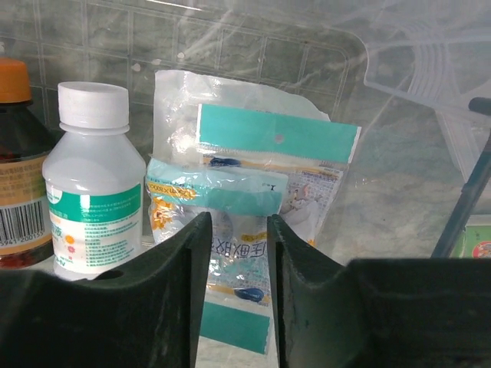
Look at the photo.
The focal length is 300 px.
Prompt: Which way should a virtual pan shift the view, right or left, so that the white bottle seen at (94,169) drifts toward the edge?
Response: right

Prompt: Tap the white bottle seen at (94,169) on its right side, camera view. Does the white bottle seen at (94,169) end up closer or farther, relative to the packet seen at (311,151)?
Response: farther

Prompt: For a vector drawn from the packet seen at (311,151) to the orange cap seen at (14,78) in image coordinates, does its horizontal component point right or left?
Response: left

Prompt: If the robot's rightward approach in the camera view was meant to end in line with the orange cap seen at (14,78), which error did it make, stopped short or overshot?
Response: overshot

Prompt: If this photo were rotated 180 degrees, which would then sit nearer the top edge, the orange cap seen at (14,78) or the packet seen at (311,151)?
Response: the packet

